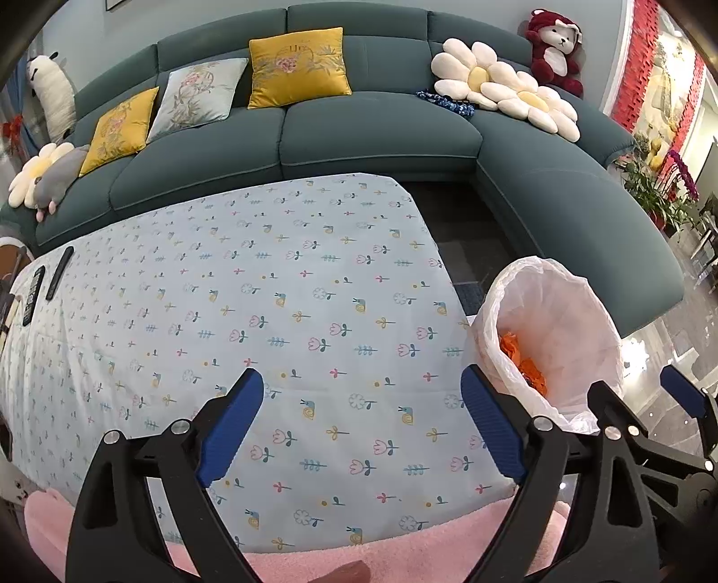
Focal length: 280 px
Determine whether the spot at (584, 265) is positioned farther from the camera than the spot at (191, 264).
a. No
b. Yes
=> b
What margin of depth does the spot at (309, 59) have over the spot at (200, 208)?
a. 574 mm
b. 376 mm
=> b
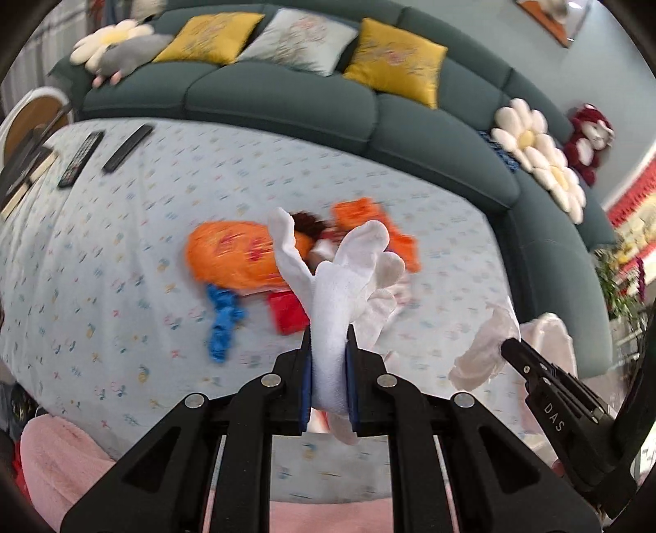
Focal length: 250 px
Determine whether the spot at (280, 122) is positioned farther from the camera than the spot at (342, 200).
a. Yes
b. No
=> a
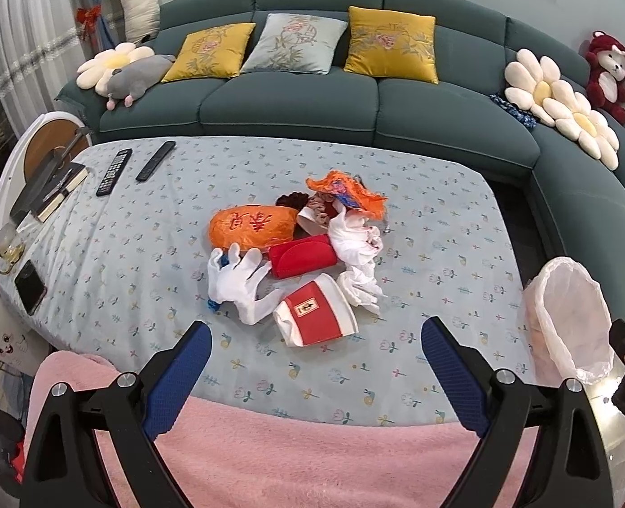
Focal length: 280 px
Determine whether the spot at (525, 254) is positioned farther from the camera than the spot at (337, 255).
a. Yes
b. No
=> a
